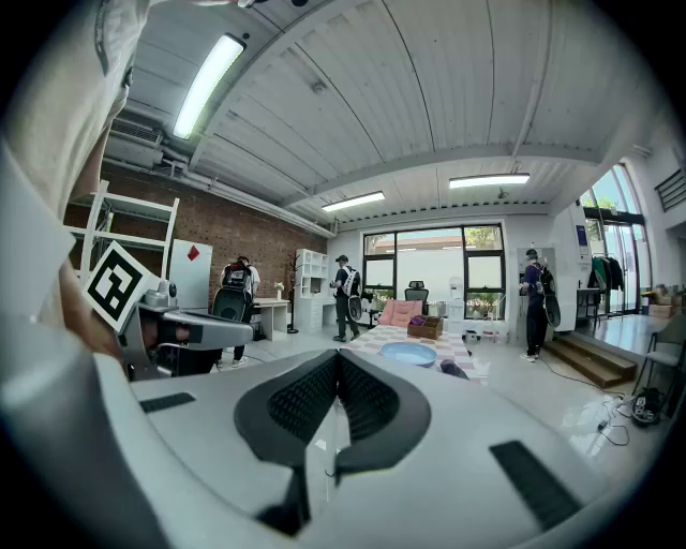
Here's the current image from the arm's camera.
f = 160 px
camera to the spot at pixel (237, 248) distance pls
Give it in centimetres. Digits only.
273.2
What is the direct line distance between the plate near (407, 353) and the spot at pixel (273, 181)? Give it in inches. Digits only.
127.3
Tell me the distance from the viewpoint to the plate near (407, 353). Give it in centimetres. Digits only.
69.0
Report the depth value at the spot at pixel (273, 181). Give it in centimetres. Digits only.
265.5
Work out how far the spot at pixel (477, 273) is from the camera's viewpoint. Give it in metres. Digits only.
3.085
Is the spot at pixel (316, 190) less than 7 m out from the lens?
Yes.
